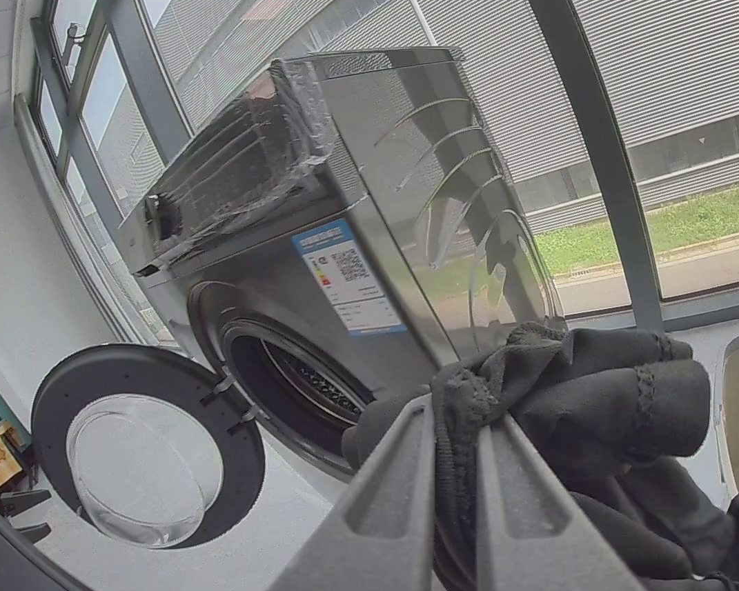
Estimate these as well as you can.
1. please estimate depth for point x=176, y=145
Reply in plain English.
Around 1.400m.
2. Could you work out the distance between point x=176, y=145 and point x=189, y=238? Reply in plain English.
Approximately 1.298m.
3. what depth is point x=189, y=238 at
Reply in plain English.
Its depth is about 0.410m.
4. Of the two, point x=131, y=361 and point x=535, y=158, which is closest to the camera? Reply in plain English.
Point x=131, y=361 is the nearer one.
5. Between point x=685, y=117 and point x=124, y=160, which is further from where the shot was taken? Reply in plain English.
Point x=124, y=160, by depth.
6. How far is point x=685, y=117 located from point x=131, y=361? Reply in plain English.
Approximately 1.170m.
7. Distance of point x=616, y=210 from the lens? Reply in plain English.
I'd estimate 0.592m.
